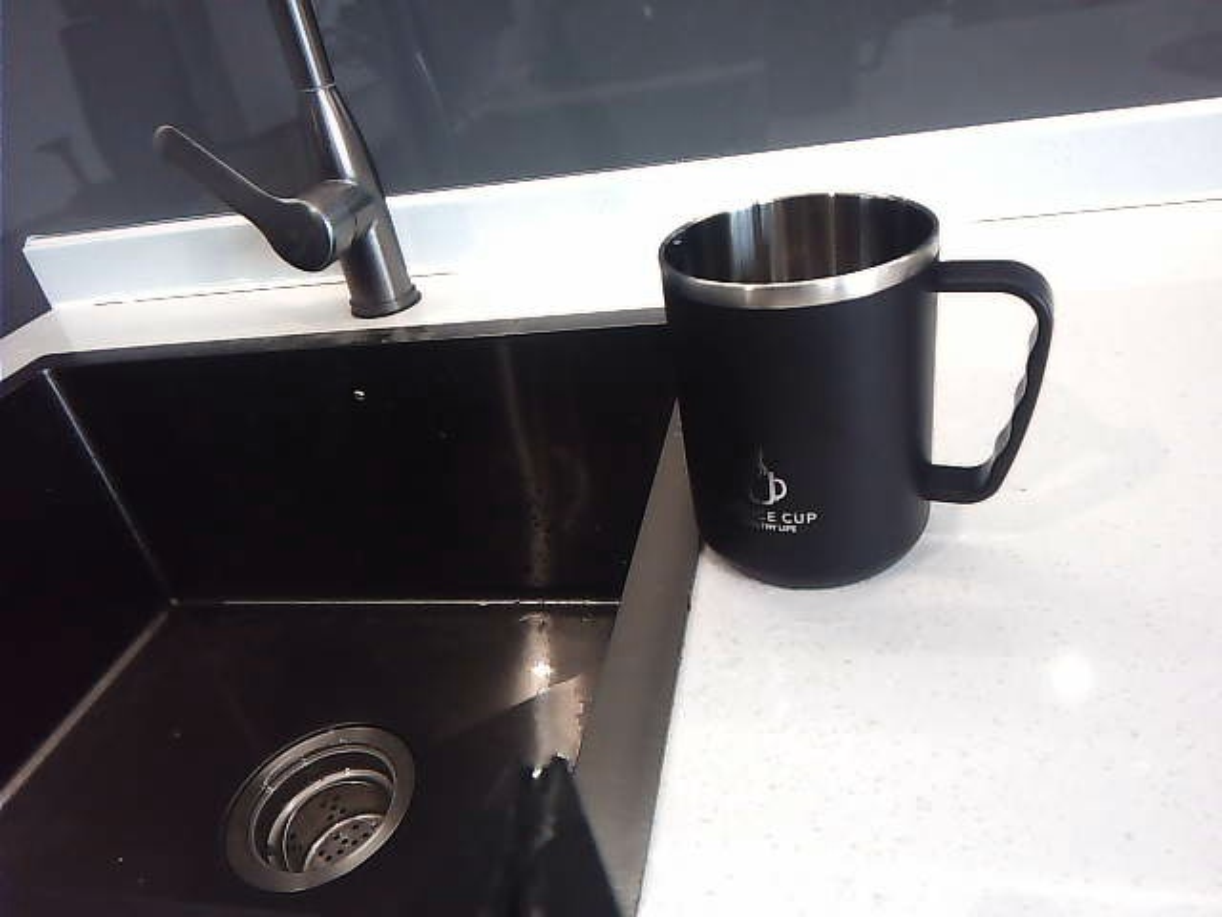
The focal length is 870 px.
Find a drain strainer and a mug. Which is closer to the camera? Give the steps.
Drain strainer: at (329, 797), depth ≈ 45.6 cm
Mug: at (799, 297), depth ≈ 23.9 cm
Compare the depths: 23.9 < 45.6
Closer: mug
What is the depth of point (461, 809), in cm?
43.1
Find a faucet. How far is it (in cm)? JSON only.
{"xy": [337, 218], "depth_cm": 52.4}
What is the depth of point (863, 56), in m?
0.544
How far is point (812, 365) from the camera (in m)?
0.249
